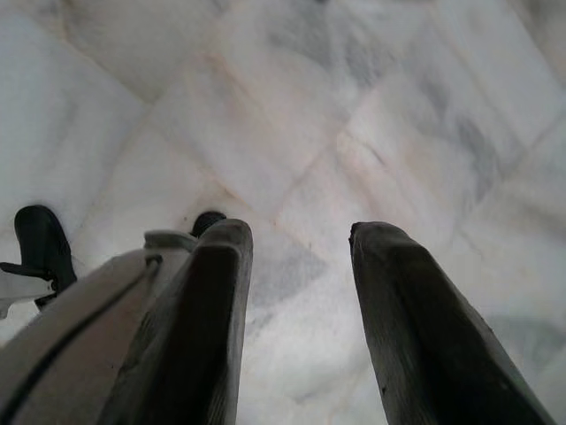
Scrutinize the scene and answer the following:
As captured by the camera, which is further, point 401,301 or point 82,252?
point 82,252

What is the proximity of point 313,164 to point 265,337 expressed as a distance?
0.330m

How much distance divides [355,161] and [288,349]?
367 mm

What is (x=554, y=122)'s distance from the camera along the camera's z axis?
2.185 feet

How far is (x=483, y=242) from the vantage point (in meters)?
0.677

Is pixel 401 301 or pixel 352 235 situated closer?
pixel 401 301

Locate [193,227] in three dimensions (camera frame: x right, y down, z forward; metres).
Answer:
(-0.155, 0.030, 0.627)

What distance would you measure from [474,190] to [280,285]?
1.322 ft

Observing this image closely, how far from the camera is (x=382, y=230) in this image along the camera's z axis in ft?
0.283

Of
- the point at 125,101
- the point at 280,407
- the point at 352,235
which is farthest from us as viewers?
the point at 280,407

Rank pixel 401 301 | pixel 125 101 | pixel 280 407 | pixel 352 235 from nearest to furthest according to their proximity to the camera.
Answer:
pixel 401 301 → pixel 352 235 → pixel 125 101 → pixel 280 407

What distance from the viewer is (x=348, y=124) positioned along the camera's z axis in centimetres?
63.4

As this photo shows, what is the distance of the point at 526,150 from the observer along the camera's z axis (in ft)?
2.183

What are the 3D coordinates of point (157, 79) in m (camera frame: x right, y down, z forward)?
(-0.207, -0.221, 0.597)

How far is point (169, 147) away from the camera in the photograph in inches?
23.98

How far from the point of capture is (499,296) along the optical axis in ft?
2.267

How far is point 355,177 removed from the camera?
0.644m

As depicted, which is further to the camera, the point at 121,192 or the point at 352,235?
the point at 121,192

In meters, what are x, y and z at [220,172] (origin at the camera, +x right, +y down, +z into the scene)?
(-0.106, -0.067, 0.621)

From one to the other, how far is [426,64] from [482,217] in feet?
0.992

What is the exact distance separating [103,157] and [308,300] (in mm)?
438

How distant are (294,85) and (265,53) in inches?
2.87

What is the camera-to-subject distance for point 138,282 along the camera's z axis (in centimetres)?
19.1
